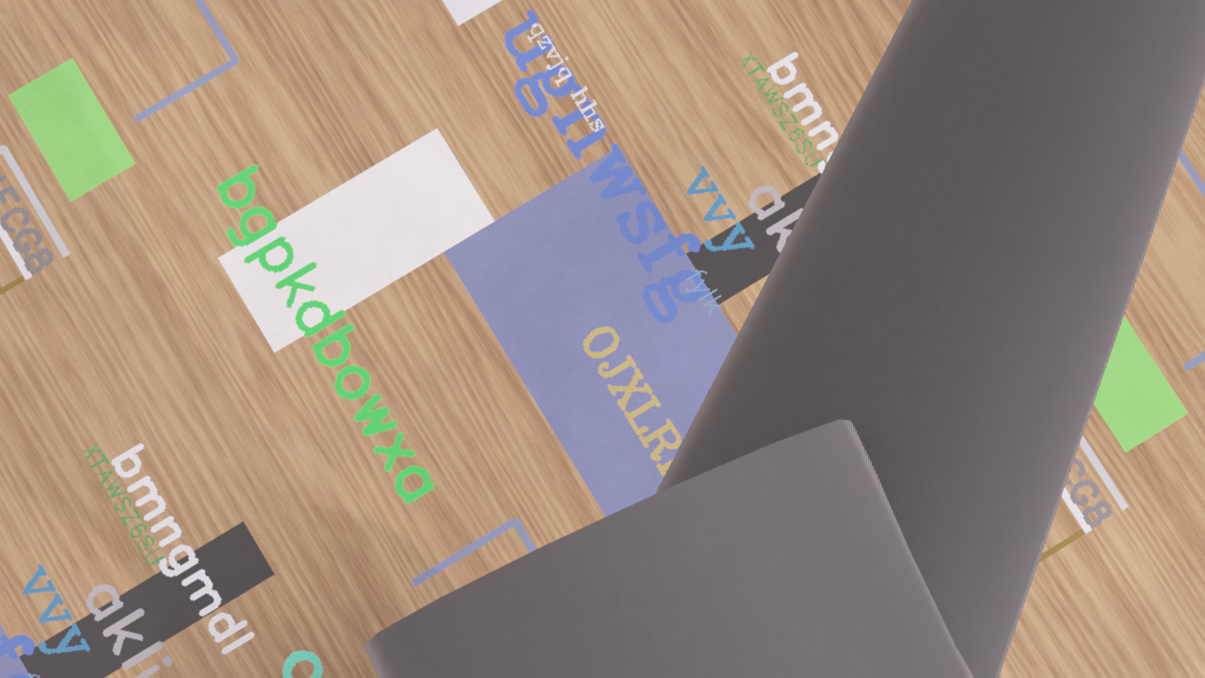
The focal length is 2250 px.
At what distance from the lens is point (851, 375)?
262mm

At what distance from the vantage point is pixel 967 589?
24.9 centimetres

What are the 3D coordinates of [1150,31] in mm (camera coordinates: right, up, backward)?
(78, 44, -319)

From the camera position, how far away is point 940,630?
23.6 centimetres

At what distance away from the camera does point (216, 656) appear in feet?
1.92

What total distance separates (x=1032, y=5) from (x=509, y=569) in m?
0.13

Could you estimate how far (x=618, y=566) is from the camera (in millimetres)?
221

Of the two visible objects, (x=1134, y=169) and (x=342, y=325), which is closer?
(x=1134, y=169)

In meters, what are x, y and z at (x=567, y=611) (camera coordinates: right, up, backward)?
(-0.003, -0.027, -0.221)

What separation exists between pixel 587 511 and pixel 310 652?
0.08 meters

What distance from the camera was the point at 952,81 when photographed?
30.3 centimetres

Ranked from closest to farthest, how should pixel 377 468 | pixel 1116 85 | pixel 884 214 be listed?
pixel 884 214 → pixel 1116 85 → pixel 377 468

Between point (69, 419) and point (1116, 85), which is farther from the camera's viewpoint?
point (69, 419)

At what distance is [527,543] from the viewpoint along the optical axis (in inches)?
23.29

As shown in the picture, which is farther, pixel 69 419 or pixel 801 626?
pixel 69 419

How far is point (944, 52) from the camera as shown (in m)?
0.31

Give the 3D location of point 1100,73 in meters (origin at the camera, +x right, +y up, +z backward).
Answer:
(0.068, 0.036, -0.306)

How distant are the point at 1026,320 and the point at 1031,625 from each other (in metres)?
0.33

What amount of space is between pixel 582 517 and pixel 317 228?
105 mm

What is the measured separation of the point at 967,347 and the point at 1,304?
39.0 centimetres

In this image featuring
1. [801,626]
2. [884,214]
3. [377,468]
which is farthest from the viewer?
[377,468]

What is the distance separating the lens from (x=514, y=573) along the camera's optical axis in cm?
22.3
